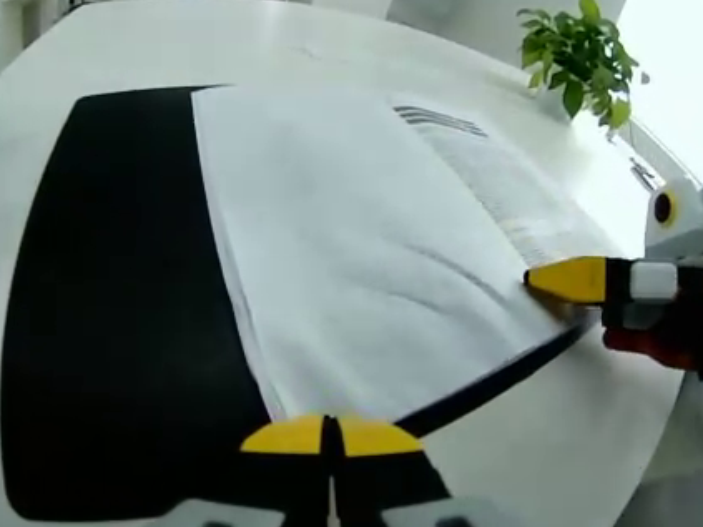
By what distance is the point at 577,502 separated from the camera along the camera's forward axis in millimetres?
121

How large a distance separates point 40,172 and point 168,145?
9.5 centimetres

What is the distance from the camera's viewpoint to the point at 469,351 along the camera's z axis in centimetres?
16.0

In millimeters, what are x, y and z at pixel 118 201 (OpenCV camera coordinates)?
(-128, -34, 160)

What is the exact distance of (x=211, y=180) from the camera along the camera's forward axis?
0.192m

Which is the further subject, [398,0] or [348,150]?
[398,0]

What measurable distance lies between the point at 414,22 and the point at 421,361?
11.936 ft

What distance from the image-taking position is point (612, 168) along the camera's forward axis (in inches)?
24.84

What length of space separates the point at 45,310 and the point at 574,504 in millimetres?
270

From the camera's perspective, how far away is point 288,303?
0.497 ft

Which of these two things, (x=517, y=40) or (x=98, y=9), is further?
(x=517, y=40)

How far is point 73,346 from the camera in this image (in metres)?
0.106

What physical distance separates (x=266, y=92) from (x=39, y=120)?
0.703 ft

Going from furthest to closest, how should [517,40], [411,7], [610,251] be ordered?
[411,7], [517,40], [610,251]

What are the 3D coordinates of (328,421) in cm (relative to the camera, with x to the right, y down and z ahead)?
(-0.7, 5.2, 10.7)

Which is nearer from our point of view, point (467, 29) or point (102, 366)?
point (102, 366)

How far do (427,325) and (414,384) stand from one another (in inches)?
1.29

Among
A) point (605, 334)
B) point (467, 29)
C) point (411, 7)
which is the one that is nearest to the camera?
point (605, 334)

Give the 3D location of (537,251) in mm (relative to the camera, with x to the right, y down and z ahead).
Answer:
(138, -8, 234)

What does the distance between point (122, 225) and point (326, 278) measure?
110 millimetres

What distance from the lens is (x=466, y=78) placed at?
624 millimetres

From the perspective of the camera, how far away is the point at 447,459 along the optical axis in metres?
0.126

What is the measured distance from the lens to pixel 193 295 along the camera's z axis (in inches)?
5.56
